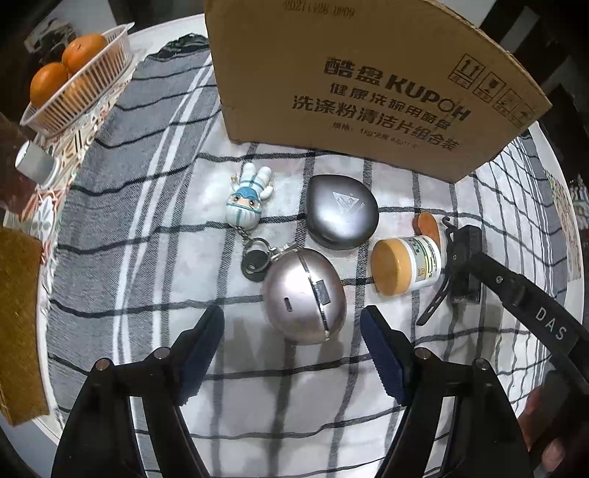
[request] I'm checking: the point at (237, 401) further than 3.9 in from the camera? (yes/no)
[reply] yes
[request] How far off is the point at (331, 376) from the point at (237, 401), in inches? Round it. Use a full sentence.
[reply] From the point at (237, 401) to the point at (331, 376) it is 3 in.
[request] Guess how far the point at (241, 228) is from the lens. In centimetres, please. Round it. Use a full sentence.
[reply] Along the camera's viewing axis, the point at (241, 228) is 15 cm out.
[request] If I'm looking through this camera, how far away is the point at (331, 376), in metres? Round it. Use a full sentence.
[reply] Relative to the camera, the point at (331, 376) sits at a depth of 0.14 m.
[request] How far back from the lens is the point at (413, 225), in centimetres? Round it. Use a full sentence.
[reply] In this image, the depth of the point at (413, 225) is roughly 17 cm.
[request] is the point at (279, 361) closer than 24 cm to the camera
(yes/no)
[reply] yes
